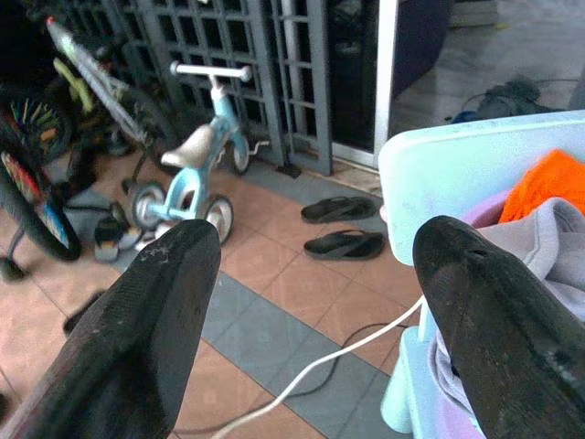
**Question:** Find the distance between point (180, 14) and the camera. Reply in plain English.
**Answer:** Close to 1244 millimetres.

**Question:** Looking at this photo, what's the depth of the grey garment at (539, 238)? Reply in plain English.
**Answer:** Depth: 215 millimetres.

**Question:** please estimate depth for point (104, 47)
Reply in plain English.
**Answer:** That's 1208 millimetres.

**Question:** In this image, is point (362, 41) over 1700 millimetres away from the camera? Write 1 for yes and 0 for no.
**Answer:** 0

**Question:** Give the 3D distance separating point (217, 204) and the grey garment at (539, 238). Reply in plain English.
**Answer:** Just about 958 millimetres.

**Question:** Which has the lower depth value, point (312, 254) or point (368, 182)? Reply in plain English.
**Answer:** Should be point (312, 254).

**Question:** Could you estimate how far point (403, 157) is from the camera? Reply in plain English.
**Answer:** Depth: 363 millimetres.

